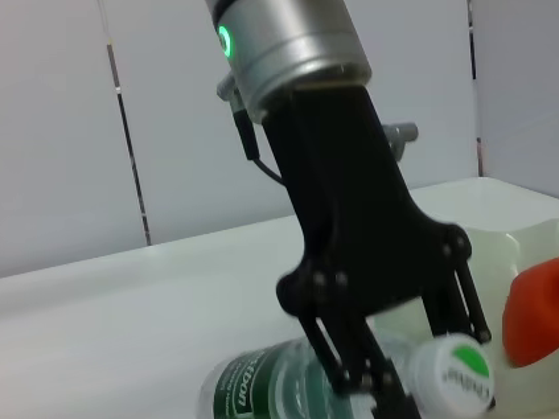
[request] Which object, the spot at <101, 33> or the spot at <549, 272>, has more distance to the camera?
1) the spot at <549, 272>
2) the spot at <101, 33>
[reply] 2
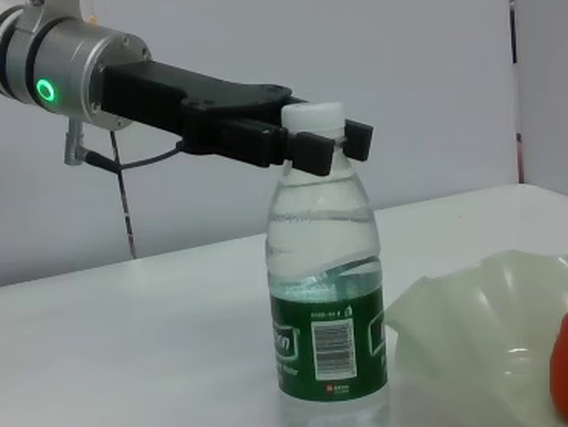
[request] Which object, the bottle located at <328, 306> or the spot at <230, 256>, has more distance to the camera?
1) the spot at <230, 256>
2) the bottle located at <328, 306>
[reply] 1
